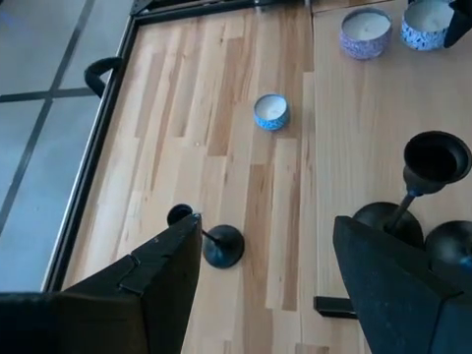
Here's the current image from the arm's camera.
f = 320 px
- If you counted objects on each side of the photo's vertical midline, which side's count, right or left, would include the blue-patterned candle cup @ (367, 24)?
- Right.
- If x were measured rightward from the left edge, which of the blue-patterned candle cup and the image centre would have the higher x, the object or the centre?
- The object.
